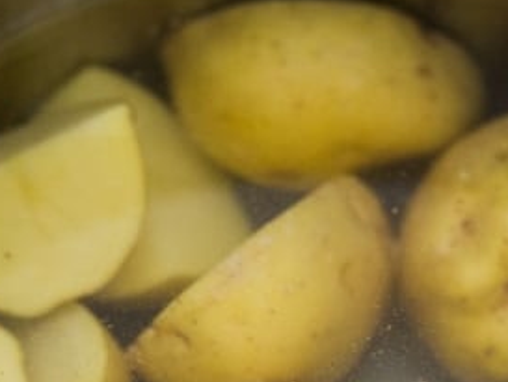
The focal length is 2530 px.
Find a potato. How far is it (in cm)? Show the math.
Position in the image: (319, 86)
Edge pixels: (170, 82), (482, 94)
Apparent size = √((482 − 170)² + (94 − 82)²) = 312 px
True size ≈ 6.0 cm
Distance from the camera = focal length × true size / apparent size = 2530 × 6.0 / 312 = 48.7 cm
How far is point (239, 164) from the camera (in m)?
0.49
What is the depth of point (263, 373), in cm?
44.9
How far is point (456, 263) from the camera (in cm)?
46.0
